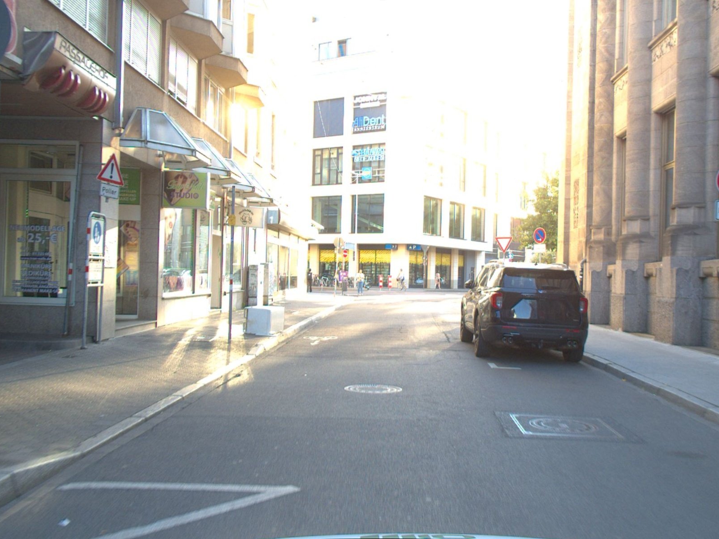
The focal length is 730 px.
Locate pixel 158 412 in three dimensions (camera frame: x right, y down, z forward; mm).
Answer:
(-2175, 1472, 7926)

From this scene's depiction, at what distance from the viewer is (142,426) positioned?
23.8ft

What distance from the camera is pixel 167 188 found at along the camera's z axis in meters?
16.6

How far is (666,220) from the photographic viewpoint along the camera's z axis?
59.8ft

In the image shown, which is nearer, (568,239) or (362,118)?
(568,239)

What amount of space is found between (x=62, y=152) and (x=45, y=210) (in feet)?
4.10

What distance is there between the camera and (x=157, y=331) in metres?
15.3

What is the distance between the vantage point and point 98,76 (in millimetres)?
11717

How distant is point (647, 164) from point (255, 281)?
44.8ft

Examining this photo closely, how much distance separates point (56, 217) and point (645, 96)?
47.2 ft

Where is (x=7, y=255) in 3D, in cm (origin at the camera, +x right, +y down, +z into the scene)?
(-642, -24, 1342)

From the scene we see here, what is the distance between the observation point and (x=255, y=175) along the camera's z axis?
23.6 metres

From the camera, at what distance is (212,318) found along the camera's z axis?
64.1 ft

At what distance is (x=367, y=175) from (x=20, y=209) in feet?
174

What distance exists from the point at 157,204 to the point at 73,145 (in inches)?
133

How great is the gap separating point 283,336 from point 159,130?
5064 mm

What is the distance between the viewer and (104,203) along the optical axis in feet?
42.9

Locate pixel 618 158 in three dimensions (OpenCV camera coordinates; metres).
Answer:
(7.81, -3.19, 21.67)

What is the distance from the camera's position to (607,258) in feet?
71.0

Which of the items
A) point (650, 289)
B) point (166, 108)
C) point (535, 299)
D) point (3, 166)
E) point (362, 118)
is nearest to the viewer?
point (535, 299)

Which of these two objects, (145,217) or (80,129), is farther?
(145,217)

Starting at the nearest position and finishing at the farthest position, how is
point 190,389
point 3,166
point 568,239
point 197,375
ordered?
point 190,389 < point 197,375 < point 3,166 < point 568,239

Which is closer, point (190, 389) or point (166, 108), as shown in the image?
point (190, 389)
